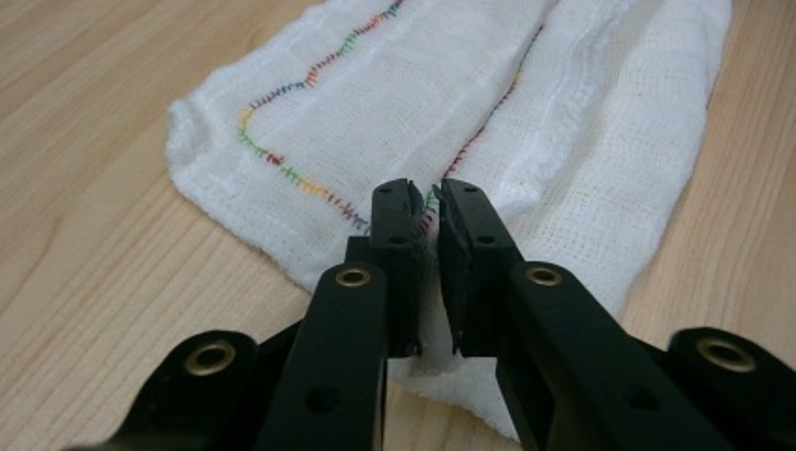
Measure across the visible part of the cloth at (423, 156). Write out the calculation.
Physical size: about 18.4 cm
Edges: (169, 156), (693, 156)
Apparent size = 693 - 169 = 524 px
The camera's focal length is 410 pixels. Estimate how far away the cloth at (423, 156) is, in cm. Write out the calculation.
Distance = focal length * physical size / apparent size = 410 * 18.4 / 524 = 14.4 cm
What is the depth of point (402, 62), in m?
0.17
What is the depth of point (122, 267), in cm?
13.6
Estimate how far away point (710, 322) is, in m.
0.13
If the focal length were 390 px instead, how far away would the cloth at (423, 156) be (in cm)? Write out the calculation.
Distance = focal length * physical size / apparent size = 390 * 18.4 / 524 = 13.7 cm
